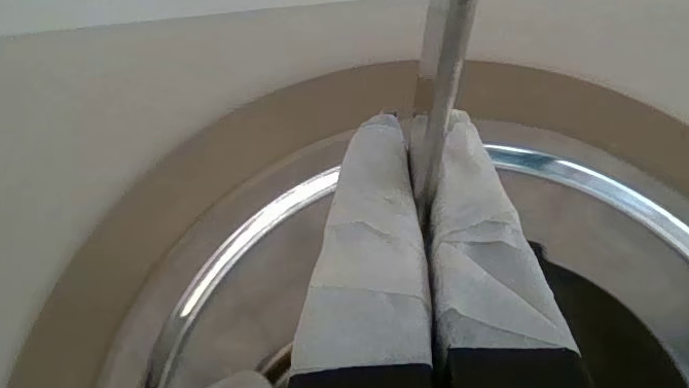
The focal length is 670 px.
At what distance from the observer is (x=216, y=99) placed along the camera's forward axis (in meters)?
0.275

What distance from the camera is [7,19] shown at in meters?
0.277

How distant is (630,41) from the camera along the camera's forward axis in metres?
0.300

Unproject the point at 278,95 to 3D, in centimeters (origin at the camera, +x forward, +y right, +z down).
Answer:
(27.4, -2.7, -4.1)

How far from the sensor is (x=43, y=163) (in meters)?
0.257

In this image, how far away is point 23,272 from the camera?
0.774ft

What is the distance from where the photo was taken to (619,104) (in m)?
0.281

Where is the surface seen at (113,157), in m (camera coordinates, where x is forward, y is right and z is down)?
(0.260, -0.090, -0.014)

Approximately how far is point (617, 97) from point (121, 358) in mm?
221

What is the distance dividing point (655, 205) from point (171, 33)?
0.210 meters

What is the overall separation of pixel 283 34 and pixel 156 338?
0.139 meters

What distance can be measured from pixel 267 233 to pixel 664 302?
0.147 meters

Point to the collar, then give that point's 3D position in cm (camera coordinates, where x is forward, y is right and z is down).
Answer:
(104, 255), at (23.9, -8.5, 2.2)

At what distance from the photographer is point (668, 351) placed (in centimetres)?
23.4

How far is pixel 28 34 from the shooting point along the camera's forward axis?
0.282m
